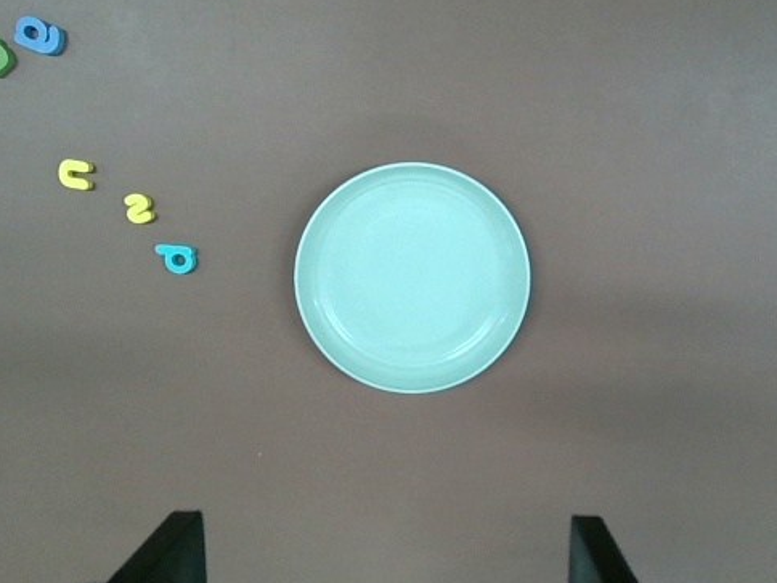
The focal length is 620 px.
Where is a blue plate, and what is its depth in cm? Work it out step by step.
Location: (414, 260)
Edge pixels: (331, 197), (494, 359)
Span in pixels = √((494 − 331)² + (359 − 197)²) = 230 px
Actual span ≈ 19.6 cm
Distance = focal length × actual span ÷ span in pixels = 620 × 19.6 ÷ 230 = 52.8 cm
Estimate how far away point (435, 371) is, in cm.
55.4
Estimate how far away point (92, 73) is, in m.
0.501
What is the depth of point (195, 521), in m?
0.144
